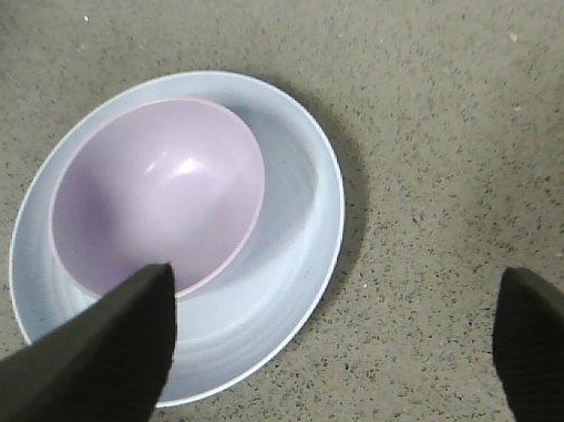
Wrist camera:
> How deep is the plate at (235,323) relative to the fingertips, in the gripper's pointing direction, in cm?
About 18.2 centimetres
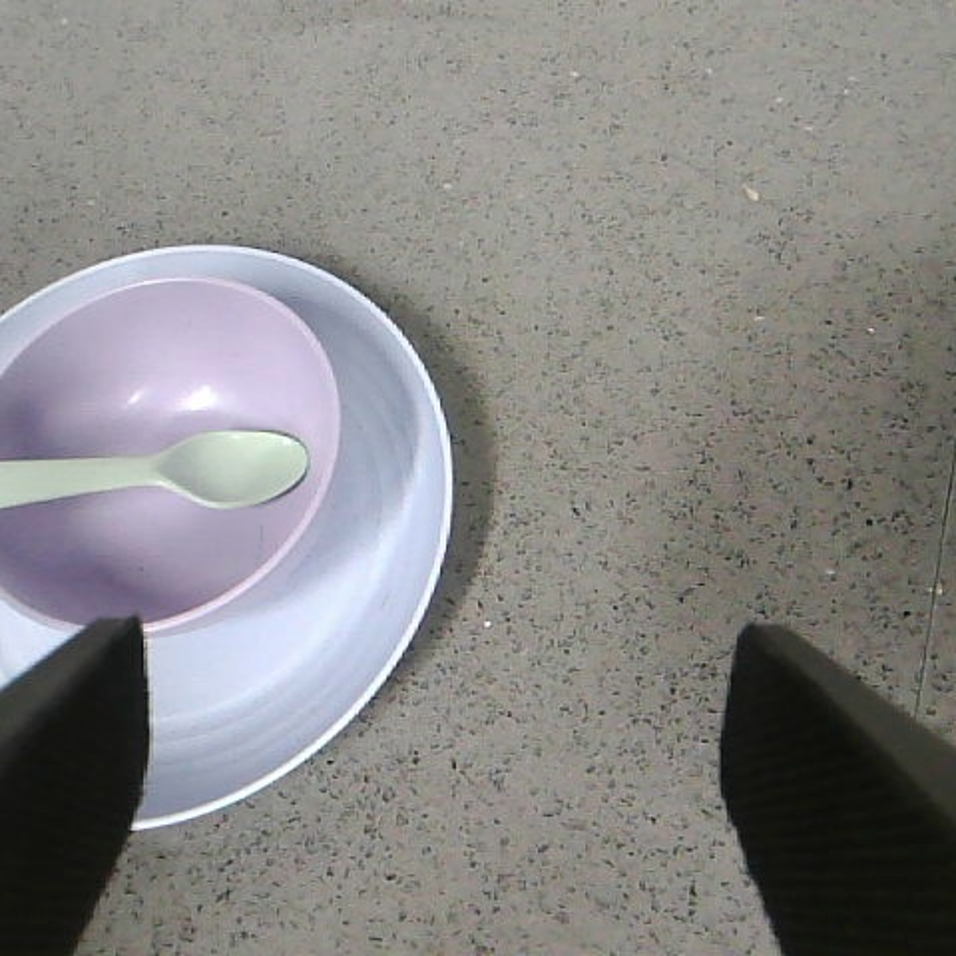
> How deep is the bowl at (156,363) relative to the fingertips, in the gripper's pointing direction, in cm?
About 28.8 centimetres
